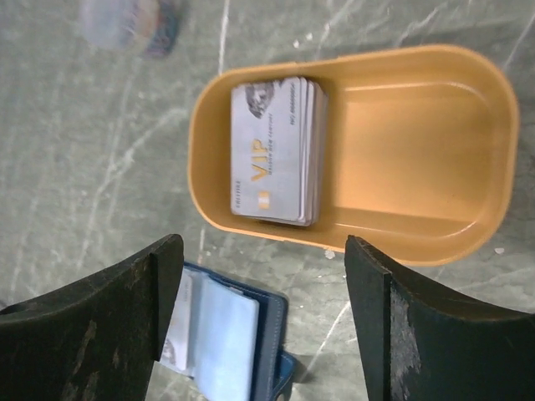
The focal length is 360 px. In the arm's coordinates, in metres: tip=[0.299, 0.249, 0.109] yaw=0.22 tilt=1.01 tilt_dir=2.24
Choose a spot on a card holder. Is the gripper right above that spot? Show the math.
Card holder: pixel (240, 367)
Where the gripper would land: (354, 227)
Offset right in the image ≈ -0.087 m
Offset up in the image ≈ -0.108 m
Image right, in the arm's axes = (cos(yaw), sin(yaw)) = (cos(0.22), sin(0.22)) = (0.976, 0.218)
Image up, in the arm's axes = (-sin(yaw), cos(yaw)) = (-0.218, 0.976)
Move = offset right × image right + offset up × image up = -0.087 × (0.976, 0.218) + (-0.108) × (-0.218, 0.976) = (-0.061, -0.124) m
New position = tip + move = (0.299, 0.249) + (-0.061, -0.124) = (0.238, 0.125) m
Distance to move = √((-0.061)² + (-0.124)²) = 0.138 m
Lined up (within 0.02 m)? 0.138 ≥ 0.02, so no
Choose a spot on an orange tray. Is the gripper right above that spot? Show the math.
Orange tray: pixel (425, 113)
Where the gripper would land: (354, 227)
Offset right in the image ≈ 0.042 m
Offset up in the image ≈ 0.065 m
Image right, in the arm's axes = (cos(yaw), sin(yaw)) = (cos(0.22), sin(0.22)) = (0.976, 0.218)
Image up, in the arm's axes = (-sin(yaw), cos(yaw)) = (-0.218, 0.976)
Move = offset right × image right + offset up × image up = 0.042 × (0.976, 0.218) + 0.065 × (-0.218, 0.976) = (0.027, 0.073) m
New position = tip + move = (0.299, 0.249) + (0.027, 0.073) = (0.326, 0.322) m
Distance to move = √(0.027² + 0.073²) = 0.078 m
Lined up (within 0.02 m)? 0.078 ≥ 0.02, so no
